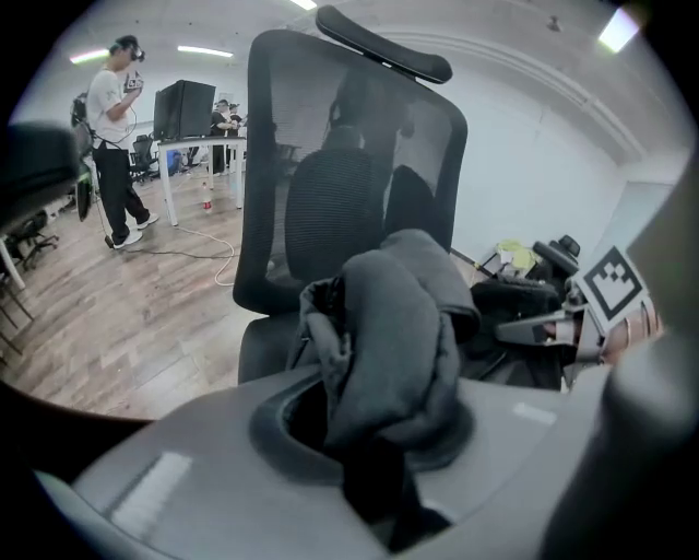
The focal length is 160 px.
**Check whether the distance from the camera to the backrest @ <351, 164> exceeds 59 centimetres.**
No.

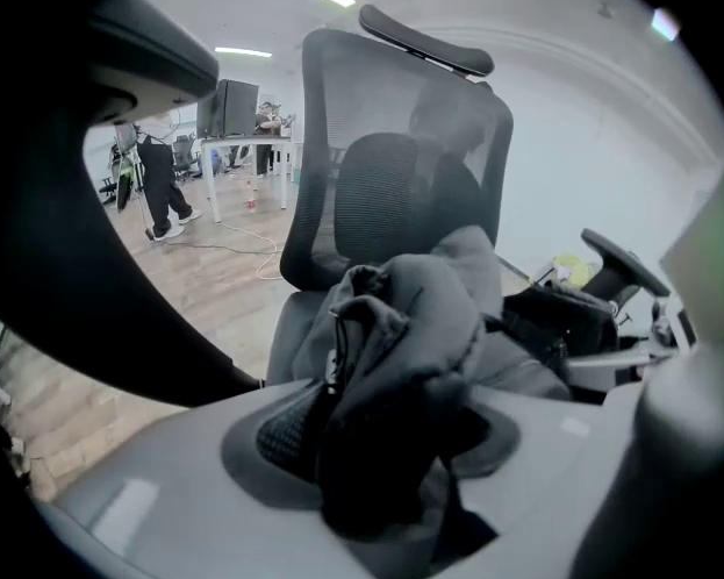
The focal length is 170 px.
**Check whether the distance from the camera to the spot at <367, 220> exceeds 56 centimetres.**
No.

